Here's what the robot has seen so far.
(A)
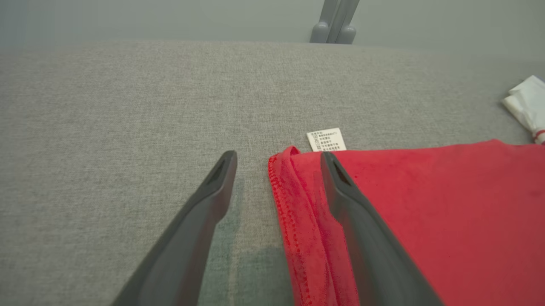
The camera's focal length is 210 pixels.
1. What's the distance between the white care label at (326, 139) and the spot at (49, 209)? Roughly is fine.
About 18 centimetres
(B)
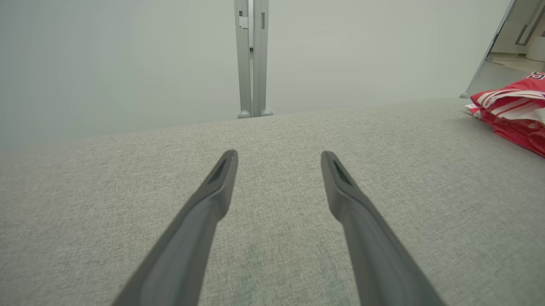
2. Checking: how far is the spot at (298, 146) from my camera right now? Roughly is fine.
About 25 centimetres
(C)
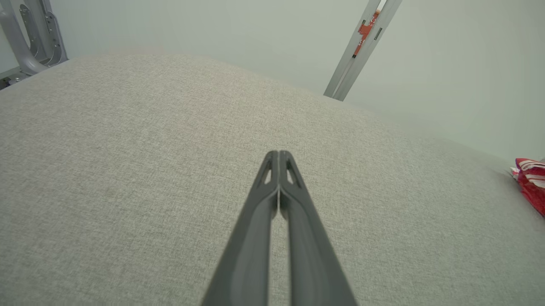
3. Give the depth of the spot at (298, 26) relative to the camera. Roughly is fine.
About 62 centimetres
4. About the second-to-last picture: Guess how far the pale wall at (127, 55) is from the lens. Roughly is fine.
About 46 centimetres
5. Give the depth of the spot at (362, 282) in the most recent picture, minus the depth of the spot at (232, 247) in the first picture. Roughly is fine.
6 centimetres
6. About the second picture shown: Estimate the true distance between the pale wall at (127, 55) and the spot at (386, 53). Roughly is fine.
About 73 centimetres
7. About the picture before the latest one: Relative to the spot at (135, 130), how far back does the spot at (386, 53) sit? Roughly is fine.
About 10 centimetres
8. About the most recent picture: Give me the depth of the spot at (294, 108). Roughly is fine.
About 34 centimetres
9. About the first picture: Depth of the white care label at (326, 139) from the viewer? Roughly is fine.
About 15 centimetres
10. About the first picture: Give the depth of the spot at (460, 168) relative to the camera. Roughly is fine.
About 15 centimetres
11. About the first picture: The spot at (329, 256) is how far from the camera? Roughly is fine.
About 10 centimetres
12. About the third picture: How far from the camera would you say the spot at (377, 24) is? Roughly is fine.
About 59 centimetres
